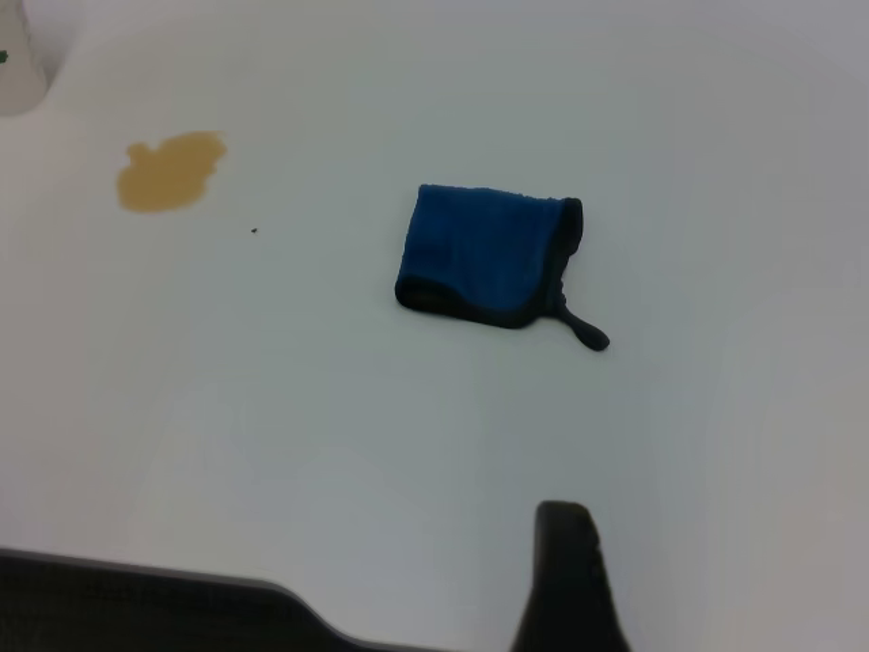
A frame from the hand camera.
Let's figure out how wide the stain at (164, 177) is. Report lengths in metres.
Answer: 0.072 m
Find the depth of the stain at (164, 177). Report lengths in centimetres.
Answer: 61.2 cm
